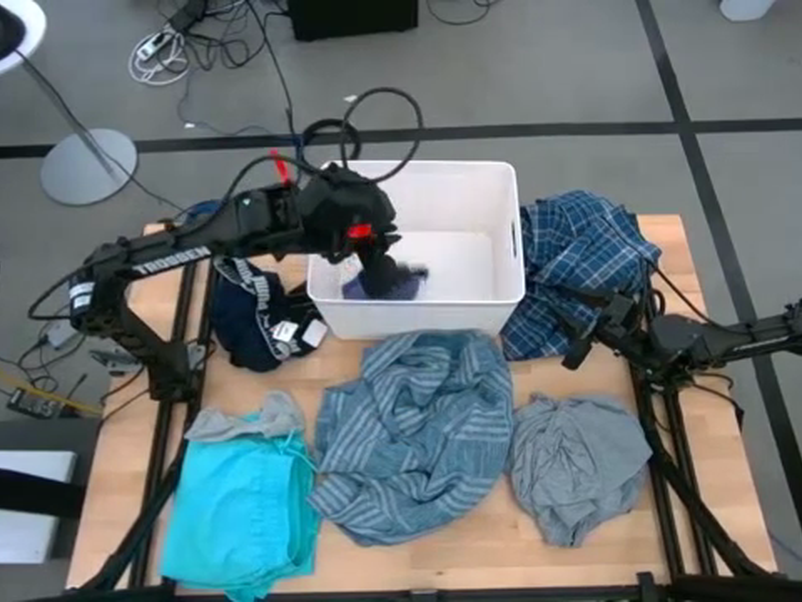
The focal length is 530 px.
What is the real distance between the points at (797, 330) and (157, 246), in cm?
95.5
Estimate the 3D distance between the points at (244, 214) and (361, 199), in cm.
14.0
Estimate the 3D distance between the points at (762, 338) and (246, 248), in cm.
80.3
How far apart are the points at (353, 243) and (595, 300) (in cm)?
44.3
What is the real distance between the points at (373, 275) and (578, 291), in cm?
38.7
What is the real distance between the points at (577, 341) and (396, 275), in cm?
33.1
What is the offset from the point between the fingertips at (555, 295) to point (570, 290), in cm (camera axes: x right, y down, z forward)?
2.6, -0.9, -0.1
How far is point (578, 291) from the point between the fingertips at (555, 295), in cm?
4.0
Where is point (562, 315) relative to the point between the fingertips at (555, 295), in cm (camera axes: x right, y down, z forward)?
0.4, 3.4, -2.7
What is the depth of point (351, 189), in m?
0.64
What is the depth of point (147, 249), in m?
0.64
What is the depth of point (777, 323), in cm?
86.0
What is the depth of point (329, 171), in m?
0.64
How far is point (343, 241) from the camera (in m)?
0.72
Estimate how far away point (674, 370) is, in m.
0.91
